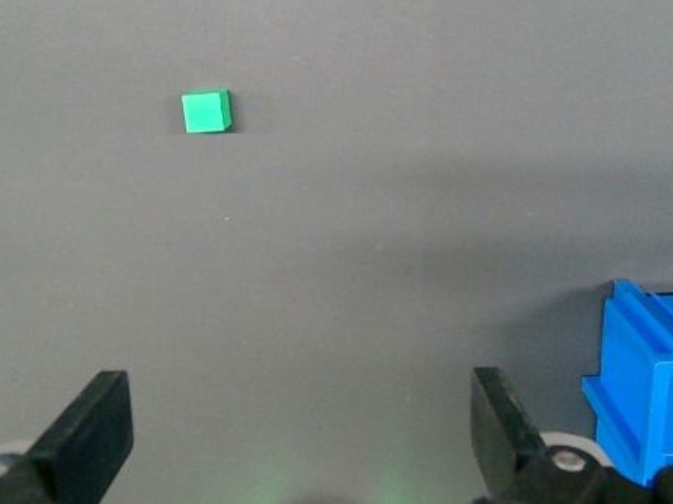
The lateral offset of the green cube seen at (206, 107) from the gripper fingertips is 11.3 centimeters left.
Looking down the gripper's axis, the fingertips are behind the green cube seen at (206, 107) by 38.3 centimeters.
Viewed through the wrist-mounted camera, the green cube seen at (206, 107) is displaced vertically from the gripper's boresight by 10.4 centimeters up.
